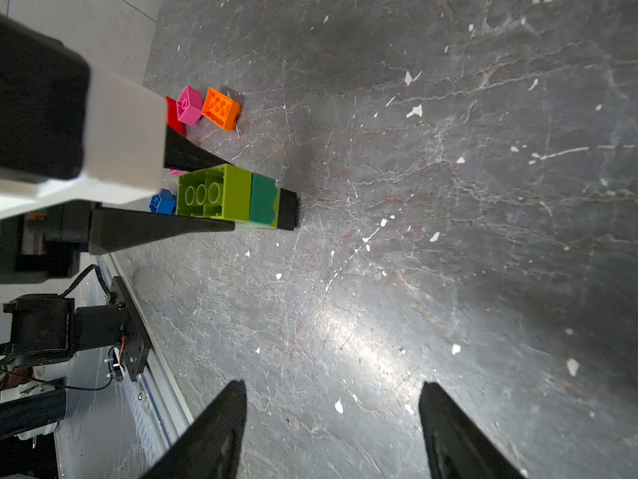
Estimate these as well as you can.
the green block @ (213, 190) length estimate - 52 millimetres
the green block @ (213, 190) distance from lens - 184 millimetres
